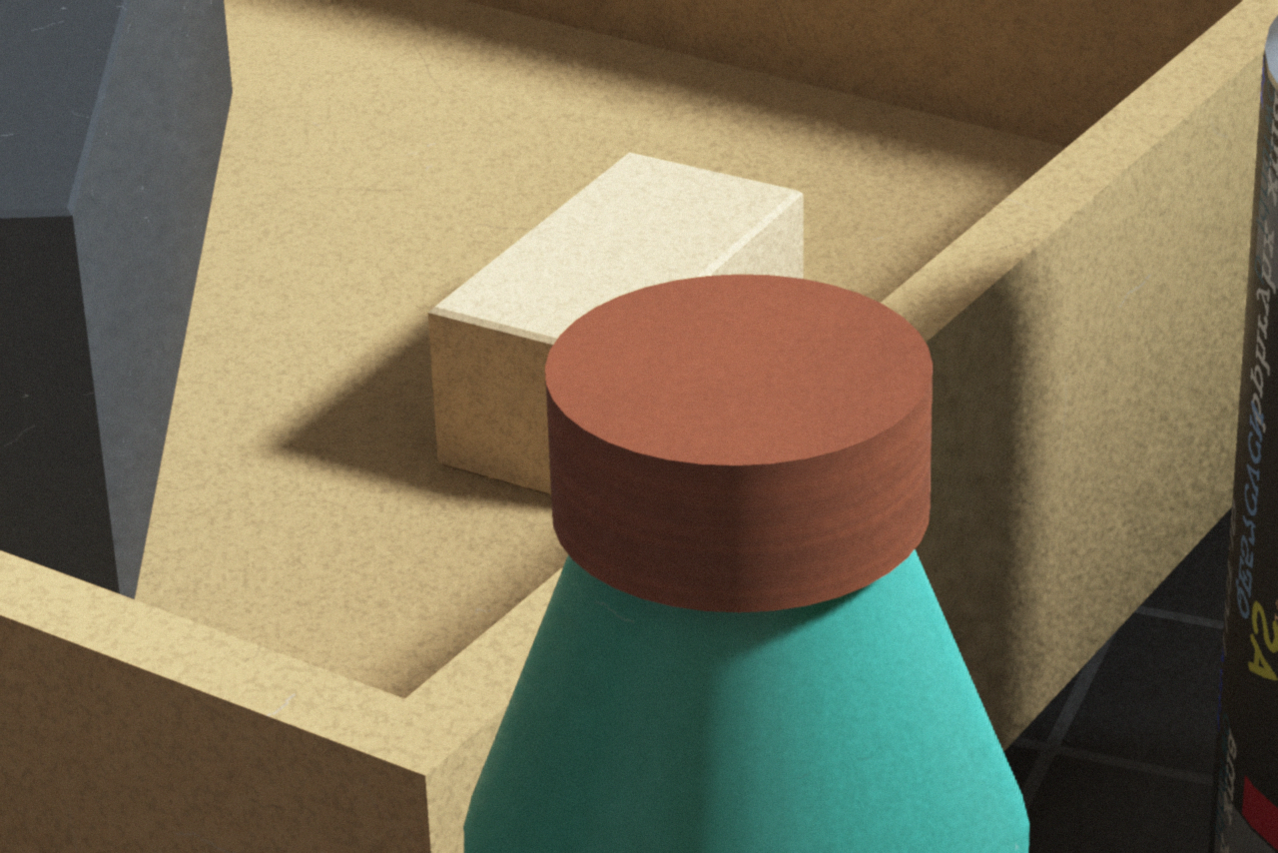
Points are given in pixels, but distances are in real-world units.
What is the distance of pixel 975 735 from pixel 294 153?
14.47 inches

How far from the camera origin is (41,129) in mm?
479

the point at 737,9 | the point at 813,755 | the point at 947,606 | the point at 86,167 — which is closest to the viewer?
the point at 813,755

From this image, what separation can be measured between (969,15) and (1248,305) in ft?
0.768

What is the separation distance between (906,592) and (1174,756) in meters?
0.204

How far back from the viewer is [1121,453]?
18.85 inches

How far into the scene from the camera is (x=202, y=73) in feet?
1.984

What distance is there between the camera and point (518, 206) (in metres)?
0.609

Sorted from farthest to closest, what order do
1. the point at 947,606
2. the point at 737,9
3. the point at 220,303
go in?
the point at 737,9
the point at 220,303
the point at 947,606

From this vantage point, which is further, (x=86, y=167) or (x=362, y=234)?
(x=362, y=234)

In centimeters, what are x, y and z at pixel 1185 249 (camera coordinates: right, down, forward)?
(7.5, -2.4, 47.9)

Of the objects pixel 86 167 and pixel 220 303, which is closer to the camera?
pixel 86 167

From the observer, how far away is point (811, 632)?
0.267 metres

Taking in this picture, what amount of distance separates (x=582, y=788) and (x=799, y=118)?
0.375 metres

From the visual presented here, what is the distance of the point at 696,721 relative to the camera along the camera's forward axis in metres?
0.267

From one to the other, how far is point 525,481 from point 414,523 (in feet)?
0.061

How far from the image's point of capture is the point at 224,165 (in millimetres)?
626

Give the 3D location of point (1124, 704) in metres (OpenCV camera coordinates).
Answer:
(0.067, 0.038, 0.479)

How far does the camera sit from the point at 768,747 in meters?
0.267

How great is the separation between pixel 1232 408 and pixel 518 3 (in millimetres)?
217

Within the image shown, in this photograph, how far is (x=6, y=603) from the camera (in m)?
0.372

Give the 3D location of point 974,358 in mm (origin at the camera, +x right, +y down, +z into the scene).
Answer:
(41, -8, 429)
